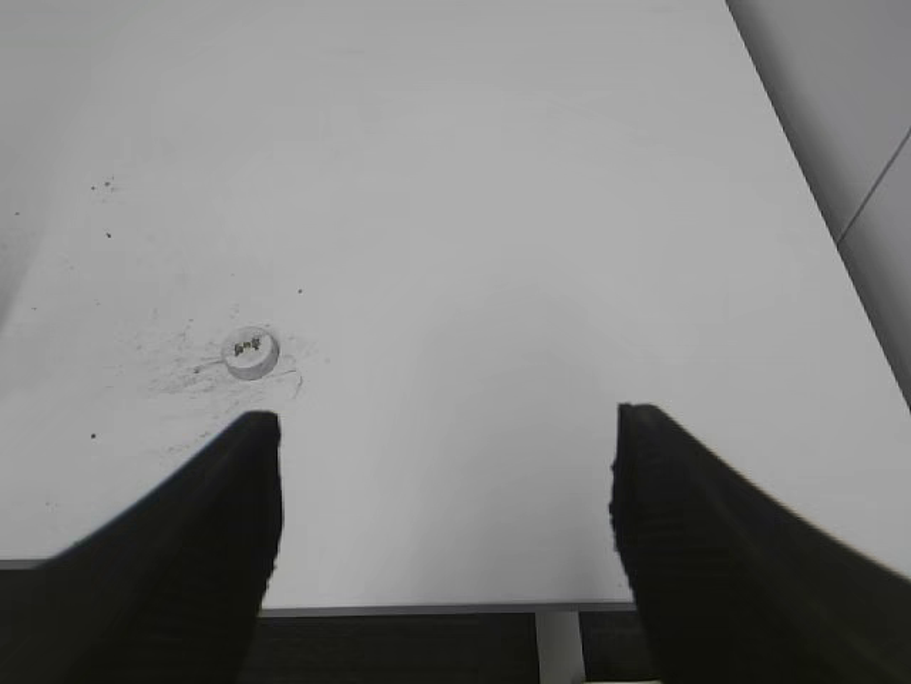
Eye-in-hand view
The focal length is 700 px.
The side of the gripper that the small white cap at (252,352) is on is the left.
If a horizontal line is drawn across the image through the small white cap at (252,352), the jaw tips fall below it.
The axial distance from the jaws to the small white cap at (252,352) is 261 mm.
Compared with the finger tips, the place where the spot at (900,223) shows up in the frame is higher.
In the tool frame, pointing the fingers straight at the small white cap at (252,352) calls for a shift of 110 mm left and 112 mm down.
